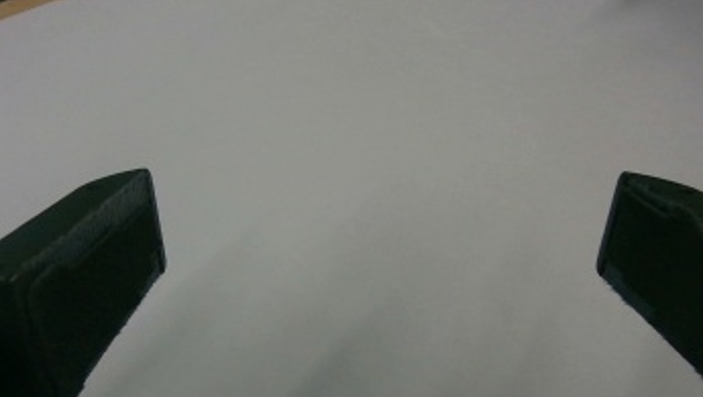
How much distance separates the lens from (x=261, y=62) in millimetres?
262

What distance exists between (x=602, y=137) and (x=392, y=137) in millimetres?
93

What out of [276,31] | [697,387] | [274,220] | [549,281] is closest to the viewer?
[697,387]

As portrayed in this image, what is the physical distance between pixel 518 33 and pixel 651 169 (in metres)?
0.129

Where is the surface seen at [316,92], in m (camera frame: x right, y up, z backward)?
(-0.018, 0.056, -0.235)

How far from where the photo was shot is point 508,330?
0.134 m

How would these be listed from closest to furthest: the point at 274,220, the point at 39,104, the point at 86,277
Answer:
the point at 86,277 < the point at 274,220 < the point at 39,104

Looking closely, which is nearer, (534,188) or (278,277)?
(278,277)

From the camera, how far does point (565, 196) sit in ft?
0.567

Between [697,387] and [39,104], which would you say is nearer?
[697,387]

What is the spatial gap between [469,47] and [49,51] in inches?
10.52

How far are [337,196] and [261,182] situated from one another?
3.4cm

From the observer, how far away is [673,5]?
0.284 m

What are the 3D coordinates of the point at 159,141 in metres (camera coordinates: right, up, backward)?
(-0.092, 0.027, -0.211)

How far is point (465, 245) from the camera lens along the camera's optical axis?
0.158 metres

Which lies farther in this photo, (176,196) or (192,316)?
(176,196)

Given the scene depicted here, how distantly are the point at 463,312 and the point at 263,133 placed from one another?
12.5cm

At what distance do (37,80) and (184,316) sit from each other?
207mm

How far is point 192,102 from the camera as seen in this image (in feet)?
0.767

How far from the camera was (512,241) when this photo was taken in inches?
6.23

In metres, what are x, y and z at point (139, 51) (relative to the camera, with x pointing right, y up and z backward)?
(-0.134, 0.093, -0.279)

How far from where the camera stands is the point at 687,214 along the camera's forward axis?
0.209ft

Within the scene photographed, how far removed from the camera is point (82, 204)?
70mm
